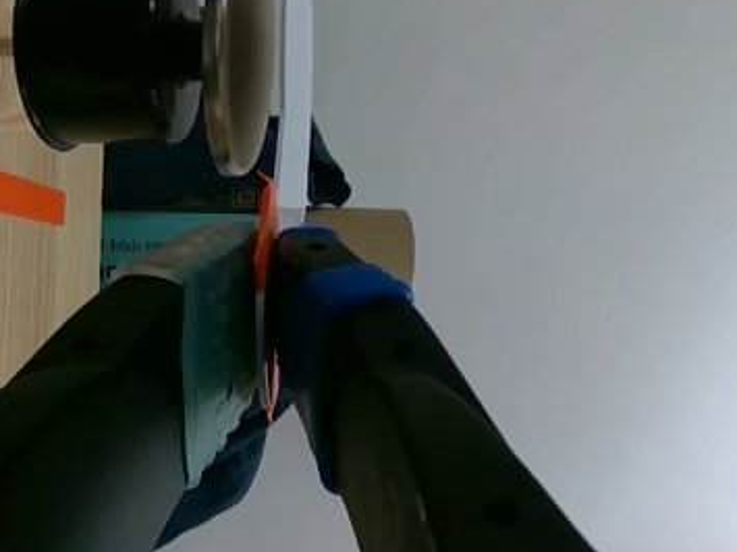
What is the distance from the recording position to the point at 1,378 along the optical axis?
0.379 m

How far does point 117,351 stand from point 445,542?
0.042m

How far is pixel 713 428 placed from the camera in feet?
4.798

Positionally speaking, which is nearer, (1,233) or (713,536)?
(1,233)

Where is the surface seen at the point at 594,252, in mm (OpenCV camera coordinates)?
(331, -36, 1200)

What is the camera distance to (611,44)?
39.11 inches

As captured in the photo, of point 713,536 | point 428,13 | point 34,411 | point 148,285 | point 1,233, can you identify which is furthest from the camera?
point 713,536

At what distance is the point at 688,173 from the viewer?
110.4 cm

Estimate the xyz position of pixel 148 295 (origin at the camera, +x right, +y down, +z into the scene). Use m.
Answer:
(-0.026, 0.002, 0.097)

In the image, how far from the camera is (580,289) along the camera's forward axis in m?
1.250

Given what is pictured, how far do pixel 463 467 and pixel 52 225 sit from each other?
409 millimetres

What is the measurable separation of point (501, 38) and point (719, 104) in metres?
0.300

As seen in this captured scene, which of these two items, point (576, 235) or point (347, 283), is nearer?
point (347, 283)

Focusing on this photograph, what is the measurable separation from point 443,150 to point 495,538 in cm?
104.7

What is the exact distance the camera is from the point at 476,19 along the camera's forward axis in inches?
38.42

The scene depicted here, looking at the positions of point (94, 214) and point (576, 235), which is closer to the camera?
point (94, 214)

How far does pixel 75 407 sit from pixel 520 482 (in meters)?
0.042

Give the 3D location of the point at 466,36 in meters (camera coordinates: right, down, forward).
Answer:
(0.119, -0.296, 0.989)

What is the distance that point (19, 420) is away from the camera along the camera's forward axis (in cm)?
7.4

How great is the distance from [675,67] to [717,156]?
15.2 centimetres

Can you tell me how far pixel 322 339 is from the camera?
0.331 feet

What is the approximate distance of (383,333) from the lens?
95mm

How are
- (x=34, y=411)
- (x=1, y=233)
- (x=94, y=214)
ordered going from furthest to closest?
(x=94, y=214) → (x=1, y=233) → (x=34, y=411)
